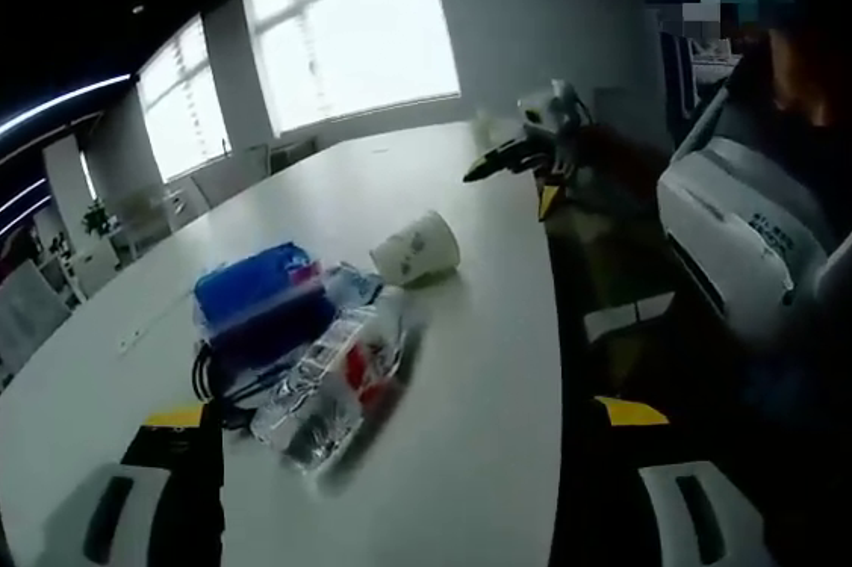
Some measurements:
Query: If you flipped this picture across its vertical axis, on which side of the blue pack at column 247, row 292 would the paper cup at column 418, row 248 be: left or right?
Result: left
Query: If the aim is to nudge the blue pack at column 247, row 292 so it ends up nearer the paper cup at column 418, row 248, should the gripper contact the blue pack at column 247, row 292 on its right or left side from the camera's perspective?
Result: left
